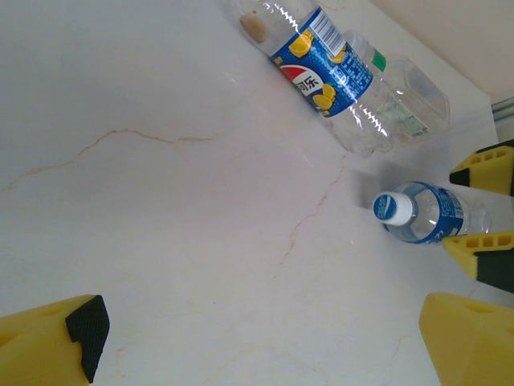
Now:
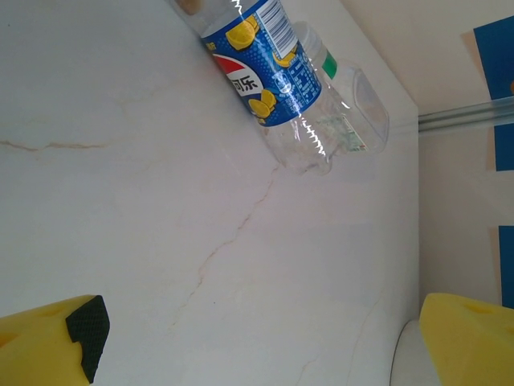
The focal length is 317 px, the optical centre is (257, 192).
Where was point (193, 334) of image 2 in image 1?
[291, 289]
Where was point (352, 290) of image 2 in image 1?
[442, 274]
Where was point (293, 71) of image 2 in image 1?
[346, 65]
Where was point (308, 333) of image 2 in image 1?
[399, 308]
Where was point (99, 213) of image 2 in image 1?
[213, 186]
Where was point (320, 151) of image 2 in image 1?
[380, 129]
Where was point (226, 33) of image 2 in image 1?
[289, 46]
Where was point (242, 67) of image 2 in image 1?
[304, 70]
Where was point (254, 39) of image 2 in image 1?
[310, 46]
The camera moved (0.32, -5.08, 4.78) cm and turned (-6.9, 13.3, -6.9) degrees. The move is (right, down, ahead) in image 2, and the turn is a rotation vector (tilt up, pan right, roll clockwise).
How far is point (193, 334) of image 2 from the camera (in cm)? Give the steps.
In image 1: (291, 289)
Lens distortion: small
Corrected for the turn = (291, 289) rotated by (6.9, -13.3, 6.9) degrees = (208, 248)
Disparity in y = 248 - 334 = -86 px
Pixels from centre = 248 - 192 = 56 px
Depth = (focal length · move down - pixels from centre · move ahead) / disparity = (317 · (-5.08) - 56 · 4.78) / (-86) = (-1610.36 - 267.68) / (-86) = -1878.04 / (-86) = 21.8 cm
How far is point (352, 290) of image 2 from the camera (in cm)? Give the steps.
In image 1: (442, 274)
Lens distortion: small
Corrected for the turn = (442, 274) rotated by (6.9, -13.3, 6.9) degrees = (343, 243)
Disparity in y = 243 - 290 = -47 px
Pixels from centre = 243 - 192 = 51 px
Depth = (focal length · move down - pixels from centre · move ahead) / disparity = (317 · (-5.08) - 51 · 4.78) / (-47) = (-1610.36 - 243.78) / (-47) = -1854.14 / (-47) = 39.4 cm
